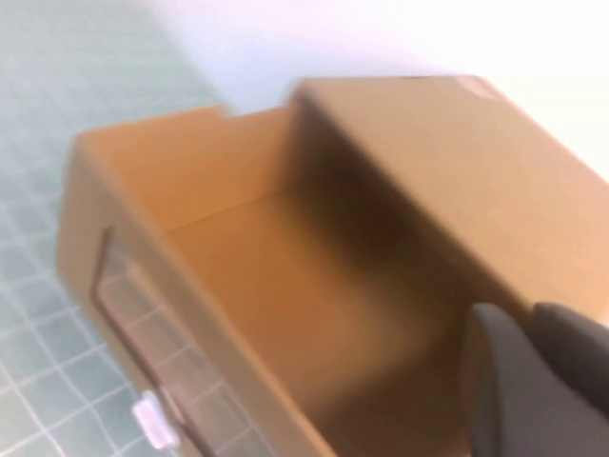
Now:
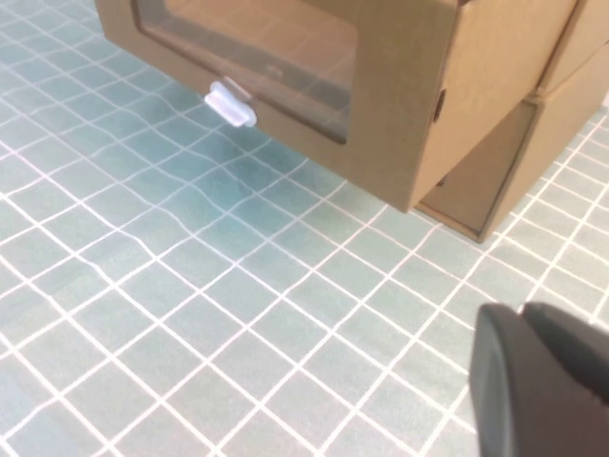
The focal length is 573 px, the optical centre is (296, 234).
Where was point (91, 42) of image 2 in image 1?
[37, 170]
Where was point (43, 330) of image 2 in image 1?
out of view
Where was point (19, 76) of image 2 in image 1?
out of view
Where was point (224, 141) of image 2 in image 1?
hidden
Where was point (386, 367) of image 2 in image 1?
out of view
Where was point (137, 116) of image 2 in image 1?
[59, 286]
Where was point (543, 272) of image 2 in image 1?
out of view
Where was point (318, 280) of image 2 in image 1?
out of view
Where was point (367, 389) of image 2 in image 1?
out of view
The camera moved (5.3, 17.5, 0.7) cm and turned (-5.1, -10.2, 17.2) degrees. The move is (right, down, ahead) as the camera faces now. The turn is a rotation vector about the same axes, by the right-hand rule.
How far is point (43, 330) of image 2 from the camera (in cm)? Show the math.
In image 1: out of view, so can't triangulate
Depth by eye ≈ 39.6 cm
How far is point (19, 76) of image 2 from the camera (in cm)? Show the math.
In image 1: out of view, so can't triangulate
Depth by eye ≈ 63.8 cm
